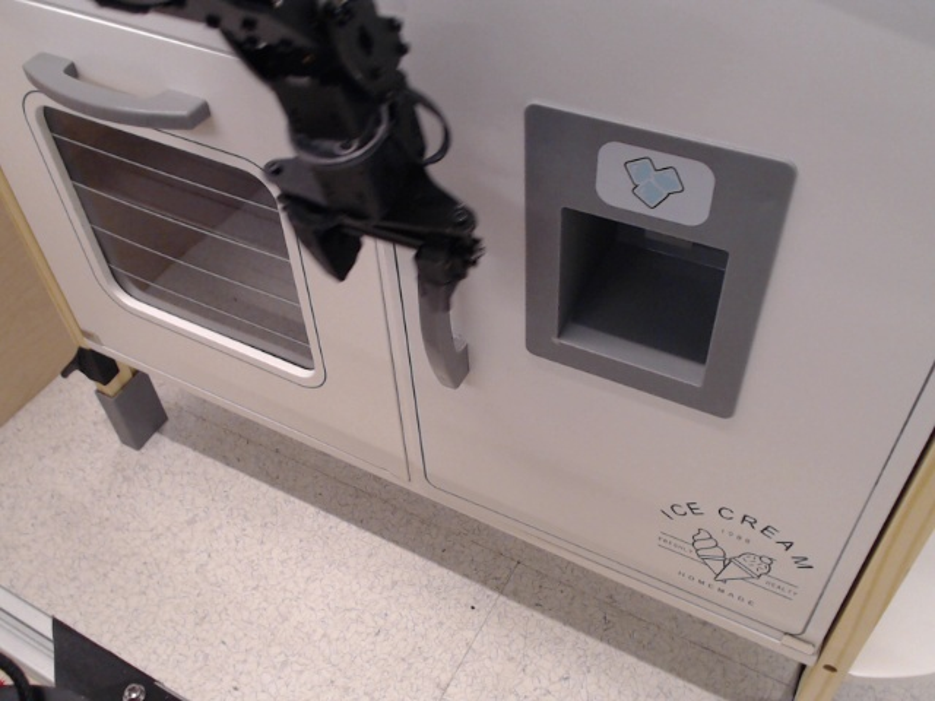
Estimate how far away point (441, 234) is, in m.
0.38
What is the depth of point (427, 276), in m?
0.40
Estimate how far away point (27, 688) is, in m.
0.25
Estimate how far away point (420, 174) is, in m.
0.39
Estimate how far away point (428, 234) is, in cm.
38.3
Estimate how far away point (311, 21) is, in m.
0.27
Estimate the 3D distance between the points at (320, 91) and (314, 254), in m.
0.12
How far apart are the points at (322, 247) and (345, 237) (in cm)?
2.1
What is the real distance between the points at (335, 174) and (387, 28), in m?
0.06
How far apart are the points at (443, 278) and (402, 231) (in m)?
0.03
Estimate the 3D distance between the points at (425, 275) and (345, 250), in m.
0.06
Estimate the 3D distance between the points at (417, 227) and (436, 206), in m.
0.01
